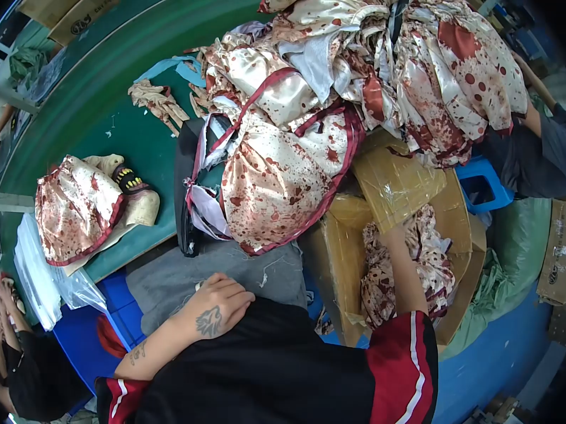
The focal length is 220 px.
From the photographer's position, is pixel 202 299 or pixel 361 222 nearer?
pixel 202 299

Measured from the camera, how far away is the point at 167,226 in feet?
1.120

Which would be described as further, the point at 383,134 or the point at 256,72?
the point at 383,134

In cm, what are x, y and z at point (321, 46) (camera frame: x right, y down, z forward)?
(5.6, -22.0, 22.4)

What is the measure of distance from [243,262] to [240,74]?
34.0 centimetres

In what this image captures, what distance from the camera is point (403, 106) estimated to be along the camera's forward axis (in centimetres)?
26.9

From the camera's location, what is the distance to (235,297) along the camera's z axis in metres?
0.307

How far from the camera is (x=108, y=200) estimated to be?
26.7cm

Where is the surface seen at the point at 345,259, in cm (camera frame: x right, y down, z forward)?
(18.2, 13.6, 60.0)

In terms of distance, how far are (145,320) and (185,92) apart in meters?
0.513

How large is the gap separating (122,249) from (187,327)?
0.679 ft

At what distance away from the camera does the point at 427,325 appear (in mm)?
334

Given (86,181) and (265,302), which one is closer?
(86,181)

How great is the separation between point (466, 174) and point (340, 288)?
0.816 metres

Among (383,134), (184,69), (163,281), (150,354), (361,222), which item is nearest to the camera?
(150,354)

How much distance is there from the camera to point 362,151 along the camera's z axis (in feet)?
1.786

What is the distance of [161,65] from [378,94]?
0.438m

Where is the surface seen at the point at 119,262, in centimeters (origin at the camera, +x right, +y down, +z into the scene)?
(-32.2, 9.8, 33.4)

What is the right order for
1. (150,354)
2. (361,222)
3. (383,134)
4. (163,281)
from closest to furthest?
(150,354)
(163,281)
(383,134)
(361,222)

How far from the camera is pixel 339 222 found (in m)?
0.612

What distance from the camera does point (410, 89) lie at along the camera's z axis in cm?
22.7

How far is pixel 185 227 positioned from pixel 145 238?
0.092 m

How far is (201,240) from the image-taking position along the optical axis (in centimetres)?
42.8
